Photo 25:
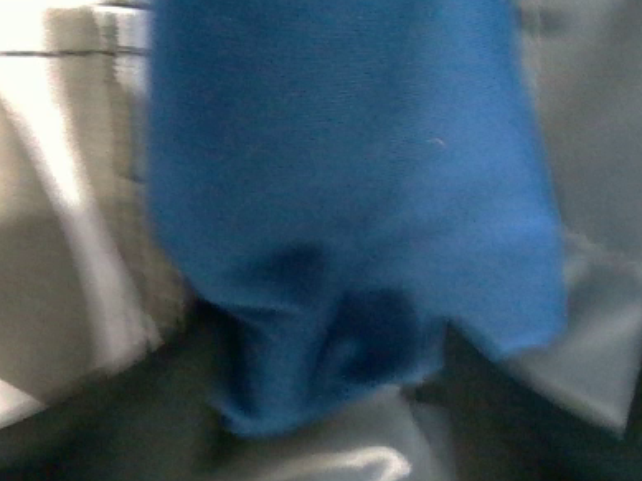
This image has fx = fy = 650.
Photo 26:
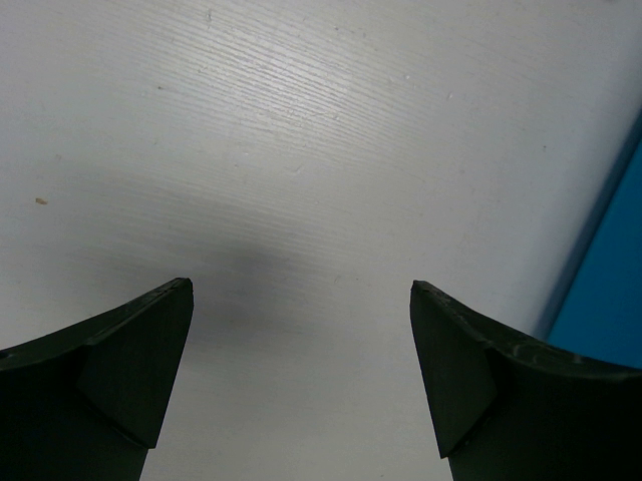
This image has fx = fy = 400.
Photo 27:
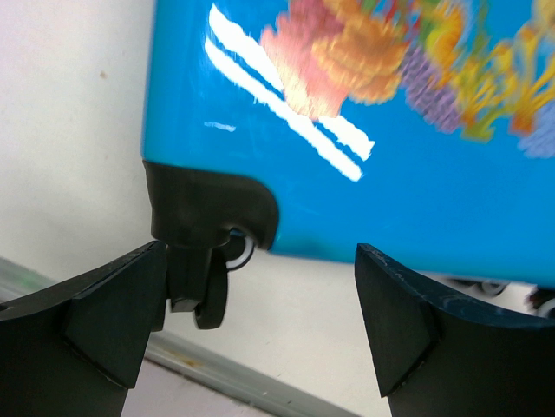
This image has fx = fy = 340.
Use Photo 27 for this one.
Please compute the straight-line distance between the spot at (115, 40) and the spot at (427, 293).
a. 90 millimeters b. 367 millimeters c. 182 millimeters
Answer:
b
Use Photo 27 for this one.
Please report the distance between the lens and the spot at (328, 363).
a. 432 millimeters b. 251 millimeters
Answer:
a
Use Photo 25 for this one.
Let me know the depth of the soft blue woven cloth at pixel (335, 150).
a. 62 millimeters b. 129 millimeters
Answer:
b
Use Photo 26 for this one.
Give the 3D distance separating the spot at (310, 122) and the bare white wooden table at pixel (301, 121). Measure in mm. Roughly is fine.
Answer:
6 millimeters.
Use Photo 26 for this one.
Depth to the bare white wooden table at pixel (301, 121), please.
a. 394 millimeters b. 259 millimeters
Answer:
b
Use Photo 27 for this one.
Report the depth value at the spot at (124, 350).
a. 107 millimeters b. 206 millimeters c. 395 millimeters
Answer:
a
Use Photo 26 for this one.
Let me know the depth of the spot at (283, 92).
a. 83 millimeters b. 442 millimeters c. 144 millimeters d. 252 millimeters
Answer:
d
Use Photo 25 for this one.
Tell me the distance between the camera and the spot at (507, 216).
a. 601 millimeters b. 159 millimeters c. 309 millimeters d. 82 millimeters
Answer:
b
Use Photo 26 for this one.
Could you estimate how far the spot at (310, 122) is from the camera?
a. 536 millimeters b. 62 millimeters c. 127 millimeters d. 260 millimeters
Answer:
d
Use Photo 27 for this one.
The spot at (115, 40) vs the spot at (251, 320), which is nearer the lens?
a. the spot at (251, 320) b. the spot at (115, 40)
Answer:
b
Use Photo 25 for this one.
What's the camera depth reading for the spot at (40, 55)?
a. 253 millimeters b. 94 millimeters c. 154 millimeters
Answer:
b
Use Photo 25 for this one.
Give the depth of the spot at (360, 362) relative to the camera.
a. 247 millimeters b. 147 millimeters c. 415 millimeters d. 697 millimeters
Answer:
b
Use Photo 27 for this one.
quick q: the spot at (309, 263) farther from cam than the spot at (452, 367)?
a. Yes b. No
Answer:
a
